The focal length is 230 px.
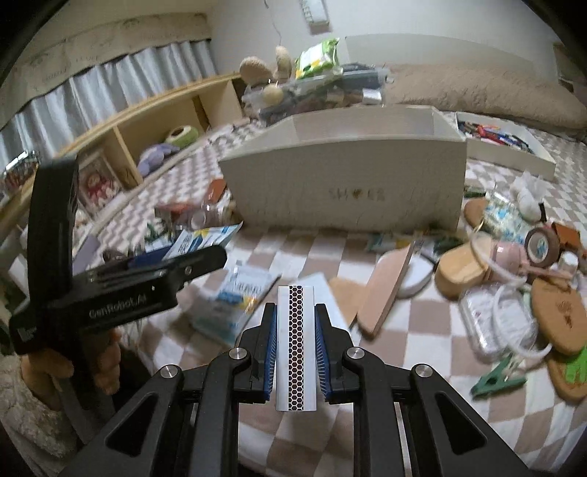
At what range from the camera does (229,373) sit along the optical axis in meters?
0.067

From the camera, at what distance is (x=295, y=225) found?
0.308 m

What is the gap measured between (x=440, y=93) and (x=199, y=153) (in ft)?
3.352

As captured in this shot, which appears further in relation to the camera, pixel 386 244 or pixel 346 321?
pixel 386 244

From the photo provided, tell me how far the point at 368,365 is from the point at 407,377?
0.016 meters

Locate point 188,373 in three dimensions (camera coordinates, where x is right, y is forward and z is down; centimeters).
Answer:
(-4.0, 6.9, 4.6)

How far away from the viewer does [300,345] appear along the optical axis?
10.0 cm

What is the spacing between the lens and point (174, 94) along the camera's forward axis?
0.647 metres

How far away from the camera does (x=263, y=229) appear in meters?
0.331

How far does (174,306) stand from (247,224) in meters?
0.259

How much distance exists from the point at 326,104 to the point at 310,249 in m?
0.409

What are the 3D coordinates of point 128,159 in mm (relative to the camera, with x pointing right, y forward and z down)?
(-564, 561, -313)

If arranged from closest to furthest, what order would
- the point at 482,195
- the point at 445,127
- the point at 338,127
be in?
the point at 445,127 → the point at 482,195 → the point at 338,127

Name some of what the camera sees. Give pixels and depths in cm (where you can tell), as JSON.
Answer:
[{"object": "wooden wedge", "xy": [385, 290], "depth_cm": 17.9}, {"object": "black honeycomb strip", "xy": [296, 345], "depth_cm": 10.0}, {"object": "green clip", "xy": [495, 378]}, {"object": "clear case", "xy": [487, 320]}]

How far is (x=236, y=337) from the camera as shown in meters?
0.194

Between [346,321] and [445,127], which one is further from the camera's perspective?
[445,127]

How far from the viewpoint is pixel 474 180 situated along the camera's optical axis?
29.6cm

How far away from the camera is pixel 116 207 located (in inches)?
22.19
